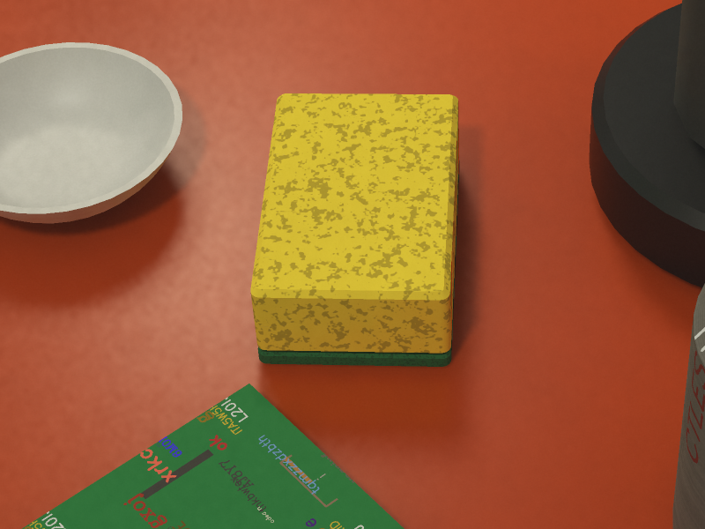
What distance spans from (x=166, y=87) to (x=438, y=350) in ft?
0.514

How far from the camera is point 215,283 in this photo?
71.4 centimetres

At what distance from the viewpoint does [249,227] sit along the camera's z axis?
28.84 inches

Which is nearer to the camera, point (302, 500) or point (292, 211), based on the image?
point (302, 500)

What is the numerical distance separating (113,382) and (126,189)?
0.240 feet

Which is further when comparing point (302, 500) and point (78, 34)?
point (78, 34)

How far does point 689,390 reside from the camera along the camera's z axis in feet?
1.876

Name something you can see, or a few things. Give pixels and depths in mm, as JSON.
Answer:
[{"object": "sponge", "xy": [359, 231], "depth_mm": 677}]

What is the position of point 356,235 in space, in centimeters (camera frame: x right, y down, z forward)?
(0.1, -1.0, 67.6)

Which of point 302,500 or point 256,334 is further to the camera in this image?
point 256,334

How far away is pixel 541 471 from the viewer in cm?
64.8

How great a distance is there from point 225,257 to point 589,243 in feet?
0.429

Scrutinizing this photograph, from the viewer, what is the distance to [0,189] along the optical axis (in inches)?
29.39

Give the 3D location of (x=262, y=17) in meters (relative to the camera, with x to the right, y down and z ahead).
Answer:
(-0.037, -0.100, 0.816)

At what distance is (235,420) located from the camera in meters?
0.654

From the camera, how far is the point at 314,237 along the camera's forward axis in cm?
67.6

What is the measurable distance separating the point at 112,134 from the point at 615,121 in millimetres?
192

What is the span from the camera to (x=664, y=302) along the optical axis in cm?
69.7
